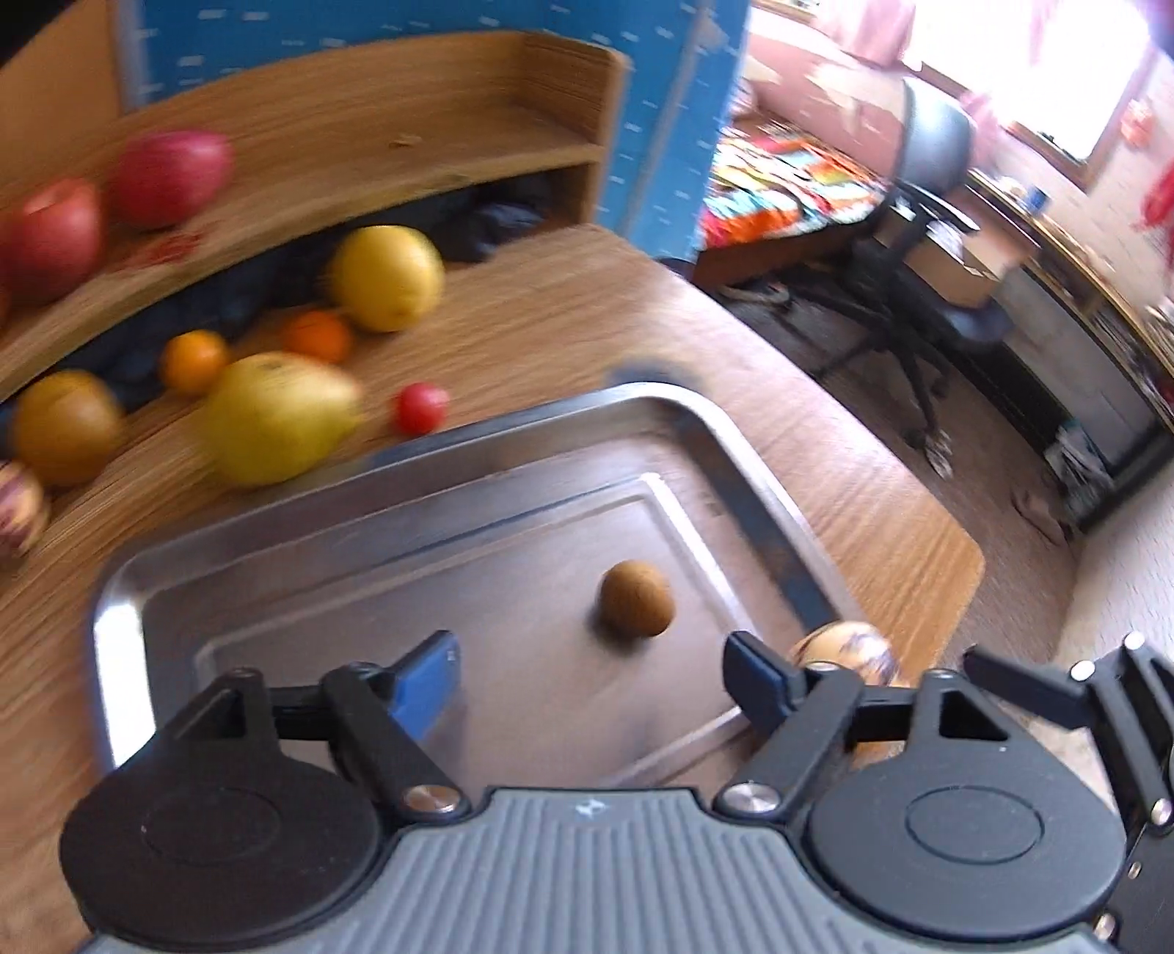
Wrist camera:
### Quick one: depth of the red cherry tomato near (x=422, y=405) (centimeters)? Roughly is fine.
The depth is 23 centimeters.

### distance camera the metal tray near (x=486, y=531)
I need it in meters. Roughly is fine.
It's 0.22 meters away.

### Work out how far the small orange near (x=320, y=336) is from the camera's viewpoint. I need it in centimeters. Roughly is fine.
24 centimeters.

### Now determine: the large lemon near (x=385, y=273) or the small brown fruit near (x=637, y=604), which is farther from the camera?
My answer is the large lemon.

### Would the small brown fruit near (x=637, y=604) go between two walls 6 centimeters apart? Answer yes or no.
yes

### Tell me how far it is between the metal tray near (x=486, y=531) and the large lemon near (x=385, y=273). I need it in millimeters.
Roughly 141 millimeters in a straight line.

